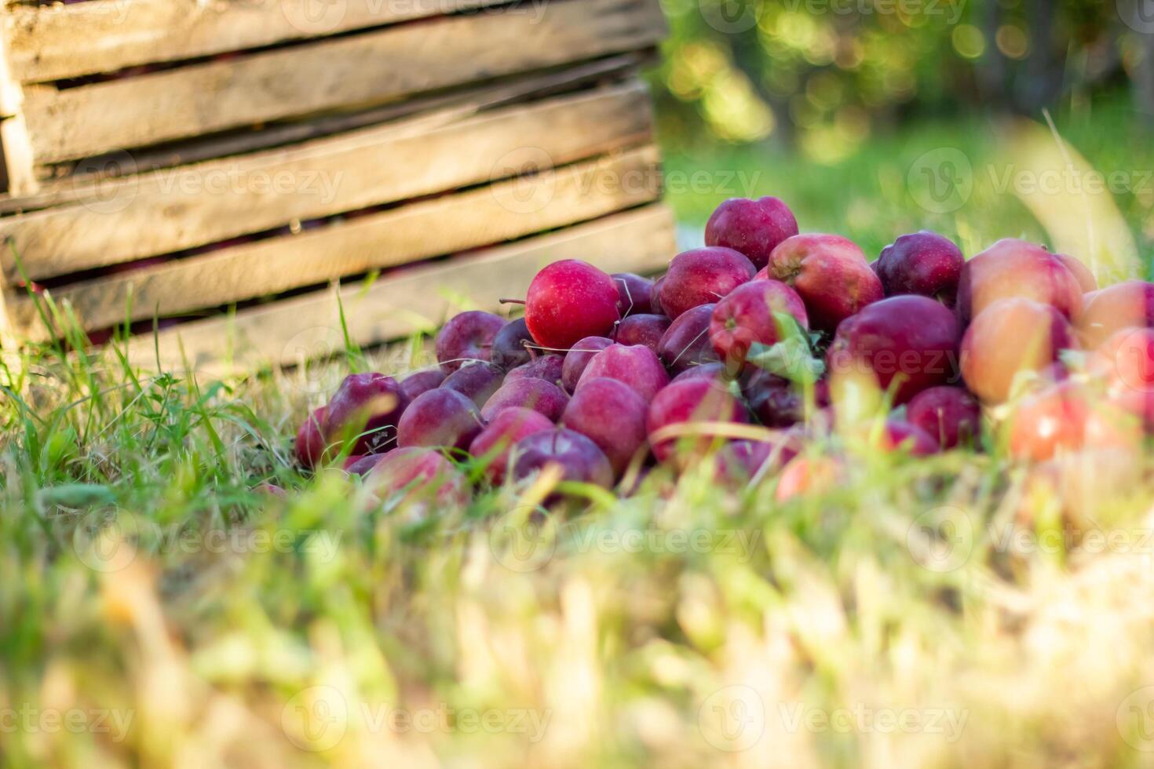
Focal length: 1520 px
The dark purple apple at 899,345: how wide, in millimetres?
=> The dark purple apple at 899,345: about 66 mm.
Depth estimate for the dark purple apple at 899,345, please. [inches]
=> Looks like 30.9 in.
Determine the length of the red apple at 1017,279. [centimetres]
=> It's 6.3 cm long.
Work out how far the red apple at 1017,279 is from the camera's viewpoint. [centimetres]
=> About 80.9 cm from the camera.
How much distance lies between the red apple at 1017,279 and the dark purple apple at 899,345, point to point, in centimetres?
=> Roughly 8.0 cm.
